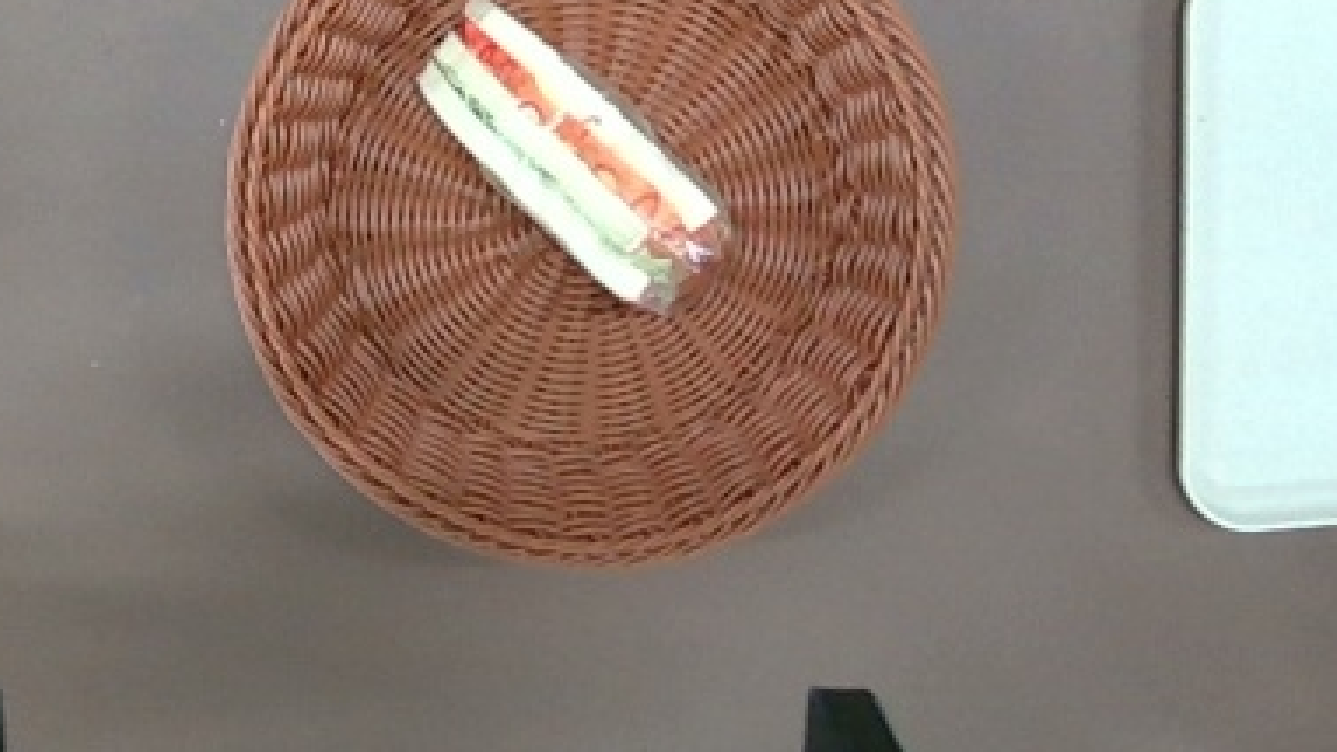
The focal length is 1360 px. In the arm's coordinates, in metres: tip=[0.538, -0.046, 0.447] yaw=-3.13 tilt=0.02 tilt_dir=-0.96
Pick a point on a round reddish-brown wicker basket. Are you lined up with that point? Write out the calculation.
Round reddish-brown wicker basket: at (526, 414)
Spot straight below the gripper: (497, 250)
Offset right in the image ~ 0.011 m
Offset up in the image ~ -0.074 m
Image right, in the arm's axes = (cos(yaw), sin(yaw)) = (cos(-3.13), sin(-3.13)) = (-1.000, -0.012)
Image up, in the arm's axes = (-sin(yaw), cos(yaw)) = (0.012, -1.000)
Move = offset right * image right + offset up * image up = 0.011 * (-1.000, -0.012) + (-0.074) * (0.012, -1.000) = (-0.012, 0.074) m
Target = tip + move = (0.538, -0.046) + (-0.012, 0.074) = (0.526, 0.028) m
Length of the move = sqrt((-0.012)**2 + 0.074**2) = 0.075 m
Lined up (within 0.02 m)? 0.075 >= 0.02, so no
